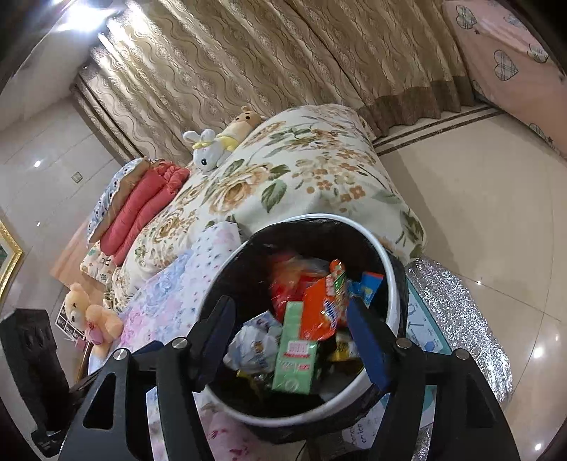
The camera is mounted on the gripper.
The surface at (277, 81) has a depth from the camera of 112.1 centimeters.
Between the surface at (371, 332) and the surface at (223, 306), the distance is 7.0 centimeters.
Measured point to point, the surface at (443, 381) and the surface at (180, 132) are 179.6 centimeters apart.
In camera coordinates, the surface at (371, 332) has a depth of 8.2 centimeters.
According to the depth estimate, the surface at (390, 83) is 100.2 centimeters from the camera.
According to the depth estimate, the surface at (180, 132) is 134.9 centimeters from the camera.
